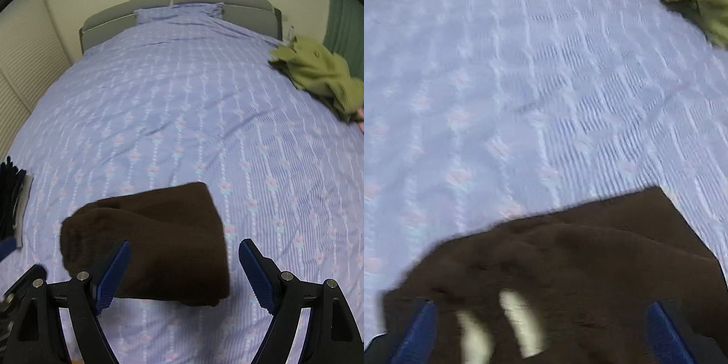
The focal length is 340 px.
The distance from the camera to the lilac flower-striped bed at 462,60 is 485 mm.
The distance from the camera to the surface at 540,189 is 369 mm.
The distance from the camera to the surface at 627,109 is 479 mm.
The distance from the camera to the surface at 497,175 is 371 mm.
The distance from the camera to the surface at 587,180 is 389 mm.
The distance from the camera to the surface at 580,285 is 261 mm.
